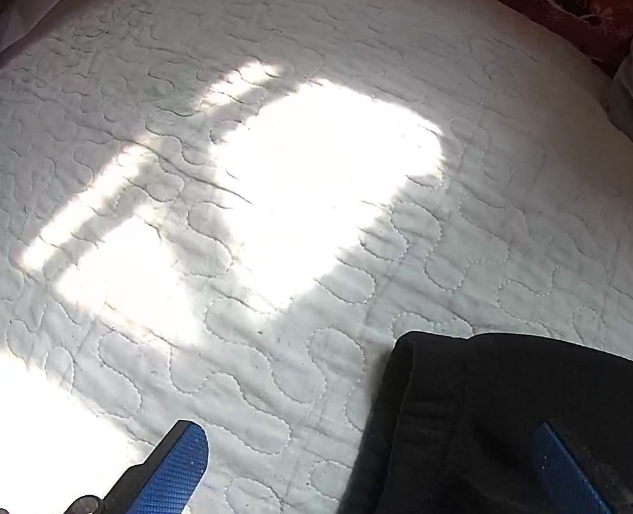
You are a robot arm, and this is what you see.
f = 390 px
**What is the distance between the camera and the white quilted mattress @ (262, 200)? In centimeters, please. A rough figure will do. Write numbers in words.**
twenty centimetres

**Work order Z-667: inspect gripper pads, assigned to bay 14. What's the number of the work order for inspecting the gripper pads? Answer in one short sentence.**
The work order number is Z-667.

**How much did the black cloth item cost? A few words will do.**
Can't tell from the photo.

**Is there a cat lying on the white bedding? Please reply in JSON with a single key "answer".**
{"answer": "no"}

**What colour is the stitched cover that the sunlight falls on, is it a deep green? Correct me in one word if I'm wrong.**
White

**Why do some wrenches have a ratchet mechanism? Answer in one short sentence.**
It lets you keep turning a fastener without lifting the wrench off and repositioning it.

